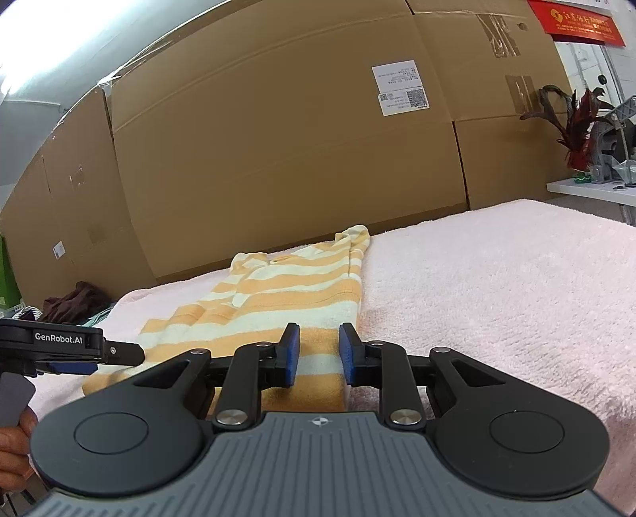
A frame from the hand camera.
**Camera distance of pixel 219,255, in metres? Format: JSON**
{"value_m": 0.532}

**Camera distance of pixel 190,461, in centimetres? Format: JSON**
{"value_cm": 4.2}

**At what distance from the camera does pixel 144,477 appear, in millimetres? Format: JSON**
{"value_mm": 35}

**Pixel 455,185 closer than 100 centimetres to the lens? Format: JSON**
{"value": true}

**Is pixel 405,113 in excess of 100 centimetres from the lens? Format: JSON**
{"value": false}

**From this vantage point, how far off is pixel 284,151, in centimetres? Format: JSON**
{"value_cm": 45.7}

